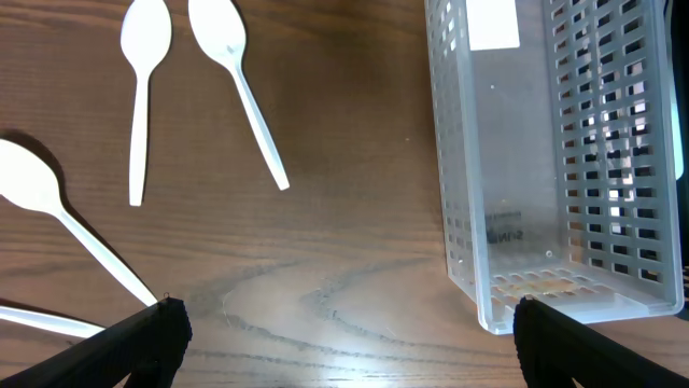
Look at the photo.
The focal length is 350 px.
**Question:** Reading the image line by line, starting at the top like a page of text, which of the white spoon @ (x=213, y=15) or the white utensil handle @ (x=106, y=258) comes later?
**Answer:** the white utensil handle

**Question:** Which side of the white utensil handle @ (x=106, y=258) is its far side from the gripper, left or right, as the camera sees it?
**Answer:** left

**Question:** If the gripper moves right in the camera's view, relative to the white spoon @ (x=213, y=15) is it heading toward it or away from it?
**Answer:** away from it

**Question:** To centre the white spoon @ (x=213, y=15) in the frame, would a right or left pan of the camera help?
**Answer:** left

